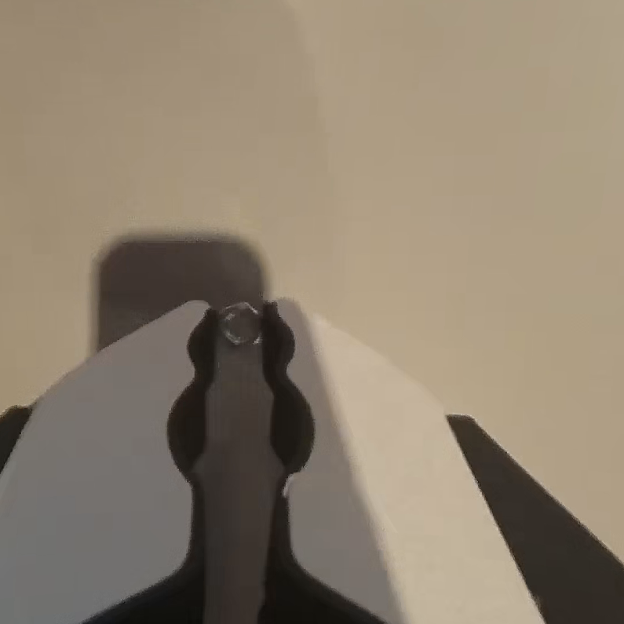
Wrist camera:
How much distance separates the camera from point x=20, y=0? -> around 19.2 centimeters
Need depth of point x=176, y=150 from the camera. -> around 18.7 centimeters
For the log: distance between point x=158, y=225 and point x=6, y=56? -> around 7.2 centimeters
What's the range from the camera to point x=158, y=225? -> around 18.1 centimeters
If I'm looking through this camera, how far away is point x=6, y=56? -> around 18.8 centimeters
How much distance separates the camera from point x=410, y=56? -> around 20.0 centimeters
